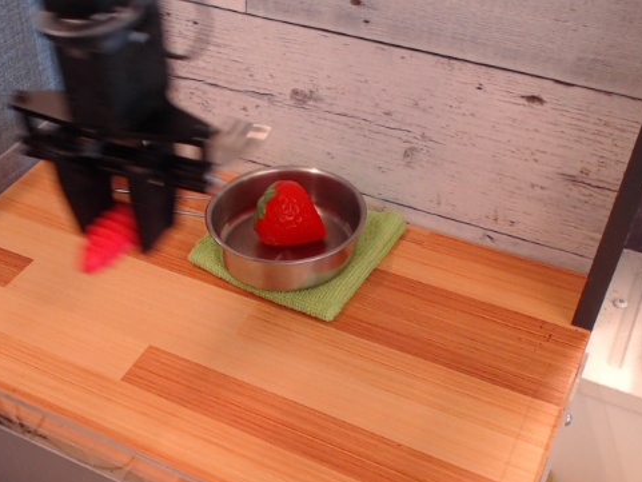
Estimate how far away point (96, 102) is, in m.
0.34
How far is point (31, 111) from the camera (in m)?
0.36
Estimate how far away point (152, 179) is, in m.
0.35
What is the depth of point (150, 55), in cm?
35.1
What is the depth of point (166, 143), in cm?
35.8
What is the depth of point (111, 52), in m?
0.32
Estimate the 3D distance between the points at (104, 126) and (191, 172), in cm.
4.2
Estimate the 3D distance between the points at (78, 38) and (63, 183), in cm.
8.1
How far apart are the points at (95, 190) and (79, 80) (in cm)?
6.4
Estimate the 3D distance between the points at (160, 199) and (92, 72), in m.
0.06
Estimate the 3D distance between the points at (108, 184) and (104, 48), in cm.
8.8
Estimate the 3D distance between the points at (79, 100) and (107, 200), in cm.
6.6
